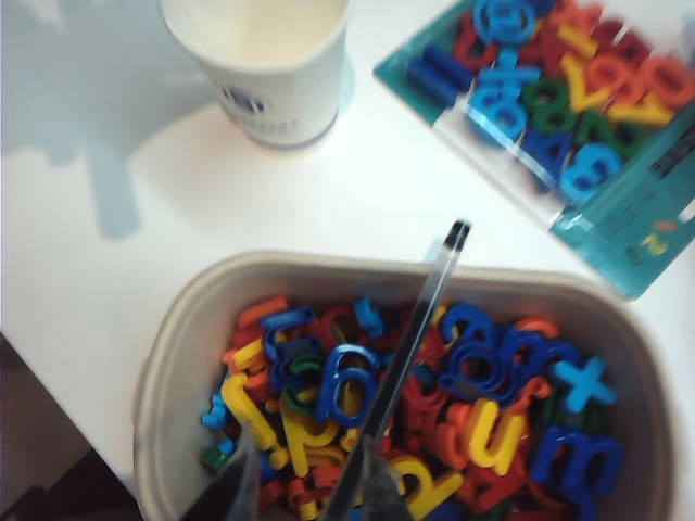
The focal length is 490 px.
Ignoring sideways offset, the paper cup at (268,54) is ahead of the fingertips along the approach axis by 8.4 inches.
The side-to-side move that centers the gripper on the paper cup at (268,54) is 1.6 inches to the left.
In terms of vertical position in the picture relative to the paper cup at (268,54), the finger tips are further down.
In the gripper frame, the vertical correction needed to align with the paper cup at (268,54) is 1.5 inches up.
